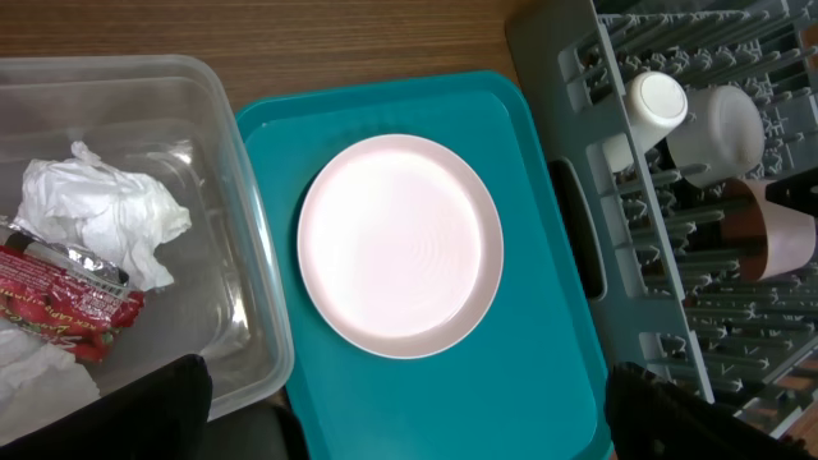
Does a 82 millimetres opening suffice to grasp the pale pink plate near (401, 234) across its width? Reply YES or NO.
NO
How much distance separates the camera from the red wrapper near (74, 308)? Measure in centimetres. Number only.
23.1
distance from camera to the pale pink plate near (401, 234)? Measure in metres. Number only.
0.362
